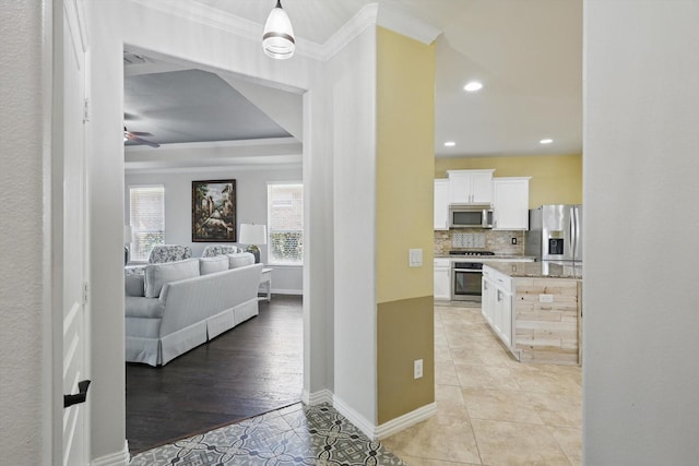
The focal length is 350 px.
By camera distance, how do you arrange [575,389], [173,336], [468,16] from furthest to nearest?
[173,336] → [575,389] → [468,16]

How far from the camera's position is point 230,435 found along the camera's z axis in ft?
7.27

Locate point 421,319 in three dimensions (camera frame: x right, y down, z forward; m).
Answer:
(0.49, 0.59, 2.37)

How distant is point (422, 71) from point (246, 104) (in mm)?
2870

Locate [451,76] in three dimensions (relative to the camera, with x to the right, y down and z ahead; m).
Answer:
(0.94, -1.44, 3.19)

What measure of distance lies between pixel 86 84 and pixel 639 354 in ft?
7.74

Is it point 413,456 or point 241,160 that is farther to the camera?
point 241,160

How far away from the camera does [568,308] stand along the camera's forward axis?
3.42 metres

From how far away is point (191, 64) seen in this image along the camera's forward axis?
85.5 inches

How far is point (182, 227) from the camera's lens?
7.58 meters

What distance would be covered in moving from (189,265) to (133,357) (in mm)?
1030

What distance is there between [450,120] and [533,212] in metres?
2.80

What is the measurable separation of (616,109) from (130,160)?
25.9 ft

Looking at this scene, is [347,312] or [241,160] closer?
[347,312]

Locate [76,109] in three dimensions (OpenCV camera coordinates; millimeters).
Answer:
(-1123, -509, 1425)

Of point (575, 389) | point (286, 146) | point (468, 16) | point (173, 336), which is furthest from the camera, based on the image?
point (286, 146)

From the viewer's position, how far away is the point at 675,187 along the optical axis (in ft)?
2.10

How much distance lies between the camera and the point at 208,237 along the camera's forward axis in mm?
7469

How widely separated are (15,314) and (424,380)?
231 centimetres

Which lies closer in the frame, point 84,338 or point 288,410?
point 84,338

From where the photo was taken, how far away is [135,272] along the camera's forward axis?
4.32 meters

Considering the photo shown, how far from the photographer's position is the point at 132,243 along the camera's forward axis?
25.7 feet

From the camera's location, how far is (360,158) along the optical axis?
7.48 ft
